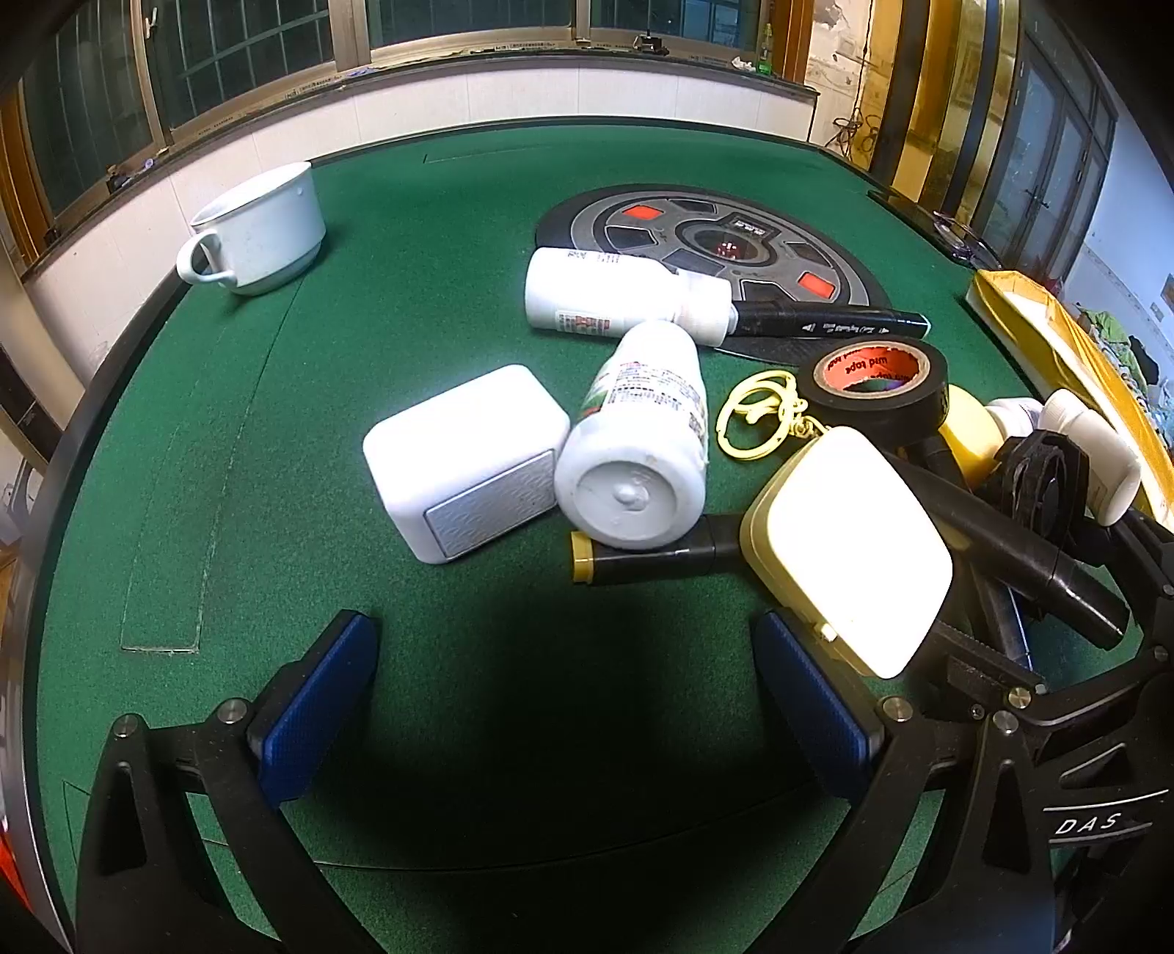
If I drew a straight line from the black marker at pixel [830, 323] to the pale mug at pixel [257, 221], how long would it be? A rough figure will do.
30 centimetres
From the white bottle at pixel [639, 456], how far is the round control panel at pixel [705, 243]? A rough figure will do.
21 centimetres
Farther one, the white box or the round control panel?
the round control panel
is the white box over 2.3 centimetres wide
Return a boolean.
true
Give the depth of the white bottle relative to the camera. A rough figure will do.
9 centimetres
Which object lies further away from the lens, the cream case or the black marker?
the black marker
